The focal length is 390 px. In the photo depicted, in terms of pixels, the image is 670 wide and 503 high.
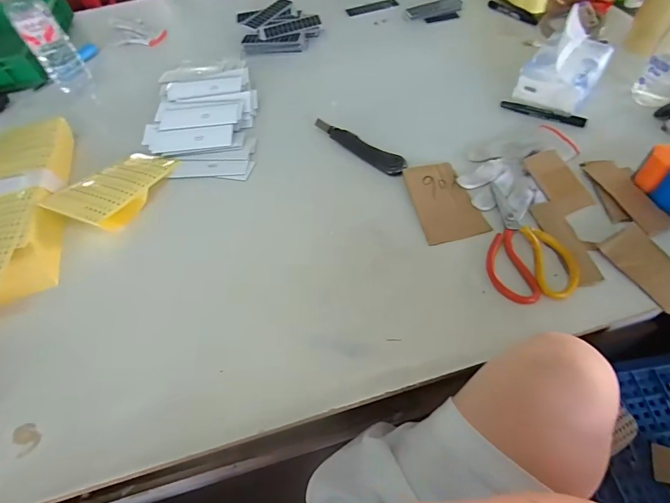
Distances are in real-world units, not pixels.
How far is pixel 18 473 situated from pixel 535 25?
3.473 feet

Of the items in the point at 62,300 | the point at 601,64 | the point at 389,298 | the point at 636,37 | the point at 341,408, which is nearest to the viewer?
the point at 341,408

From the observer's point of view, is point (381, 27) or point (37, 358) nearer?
point (37, 358)

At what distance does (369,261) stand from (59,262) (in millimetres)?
433

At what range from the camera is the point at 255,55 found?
78.0 cm

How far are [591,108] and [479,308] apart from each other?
444 mm

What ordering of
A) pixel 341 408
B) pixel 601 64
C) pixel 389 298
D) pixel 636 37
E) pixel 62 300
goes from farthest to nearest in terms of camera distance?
pixel 636 37, pixel 601 64, pixel 62 300, pixel 389 298, pixel 341 408

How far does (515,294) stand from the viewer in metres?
0.447

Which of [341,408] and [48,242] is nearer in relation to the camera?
[341,408]

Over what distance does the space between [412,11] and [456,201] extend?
0.571 m

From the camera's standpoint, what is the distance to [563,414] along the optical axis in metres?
0.333

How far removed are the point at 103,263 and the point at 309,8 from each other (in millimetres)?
724

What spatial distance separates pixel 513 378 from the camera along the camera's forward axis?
1.150 feet

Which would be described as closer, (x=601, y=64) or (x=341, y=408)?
(x=341, y=408)

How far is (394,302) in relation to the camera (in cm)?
45.3

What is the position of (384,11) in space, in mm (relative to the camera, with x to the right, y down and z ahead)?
(115, -553, 862)

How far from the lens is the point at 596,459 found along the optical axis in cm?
33.3

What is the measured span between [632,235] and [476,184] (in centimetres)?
19.0

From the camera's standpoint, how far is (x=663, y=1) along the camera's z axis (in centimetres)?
60.8

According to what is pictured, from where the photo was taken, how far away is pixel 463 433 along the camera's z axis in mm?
356

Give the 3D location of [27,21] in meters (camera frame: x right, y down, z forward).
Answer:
(-0.552, -0.414, 0.679)

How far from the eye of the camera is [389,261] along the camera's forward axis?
48.1 cm

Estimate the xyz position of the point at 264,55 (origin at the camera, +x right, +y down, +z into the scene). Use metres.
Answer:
(-0.146, -0.407, 0.782)
